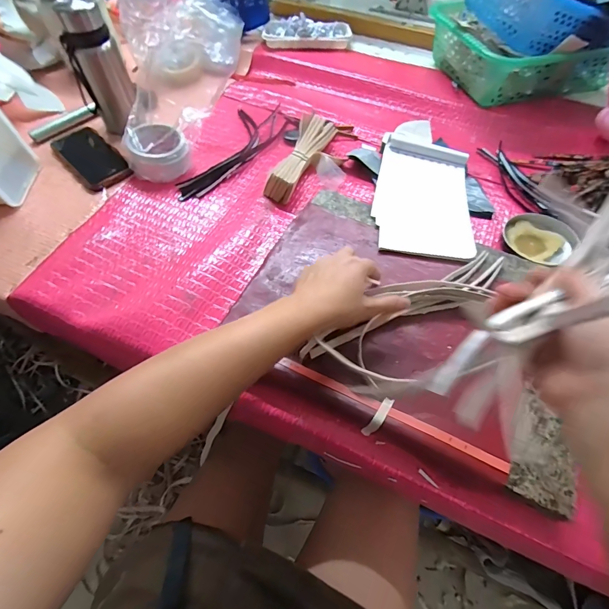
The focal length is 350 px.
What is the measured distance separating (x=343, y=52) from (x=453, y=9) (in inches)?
8.54

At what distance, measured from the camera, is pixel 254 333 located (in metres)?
0.30

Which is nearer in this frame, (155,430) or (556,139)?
(155,430)

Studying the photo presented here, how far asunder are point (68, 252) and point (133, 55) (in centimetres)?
45.5

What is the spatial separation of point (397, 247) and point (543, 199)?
0.939 feet

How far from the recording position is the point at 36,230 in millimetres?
525

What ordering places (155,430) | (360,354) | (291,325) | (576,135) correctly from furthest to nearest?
(576,135), (360,354), (291,325), (155,430)

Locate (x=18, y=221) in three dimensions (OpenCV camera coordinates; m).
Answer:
(-0.436, -0.127, 0.540)

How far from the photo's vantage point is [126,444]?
236mm

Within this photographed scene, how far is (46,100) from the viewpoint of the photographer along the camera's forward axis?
67.9 cm

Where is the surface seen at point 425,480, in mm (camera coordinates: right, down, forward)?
(125, 182, 366)

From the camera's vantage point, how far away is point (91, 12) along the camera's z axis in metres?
0.50

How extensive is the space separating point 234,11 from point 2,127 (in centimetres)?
49.3

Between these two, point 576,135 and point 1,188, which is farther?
point 576,135

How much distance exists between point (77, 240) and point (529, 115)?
32.22 inches

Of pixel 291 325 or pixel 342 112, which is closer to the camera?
pixel 291 325

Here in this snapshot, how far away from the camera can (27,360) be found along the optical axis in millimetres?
1074

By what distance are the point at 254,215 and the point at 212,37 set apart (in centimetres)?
31.4

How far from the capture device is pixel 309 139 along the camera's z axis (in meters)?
0.60

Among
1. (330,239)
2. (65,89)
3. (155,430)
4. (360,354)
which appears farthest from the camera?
(65,89)

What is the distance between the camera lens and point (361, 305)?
36.3 cm

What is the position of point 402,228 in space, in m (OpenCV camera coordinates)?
(0.139, -0.108, 0.504)

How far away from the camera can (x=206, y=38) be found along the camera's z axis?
0.56m
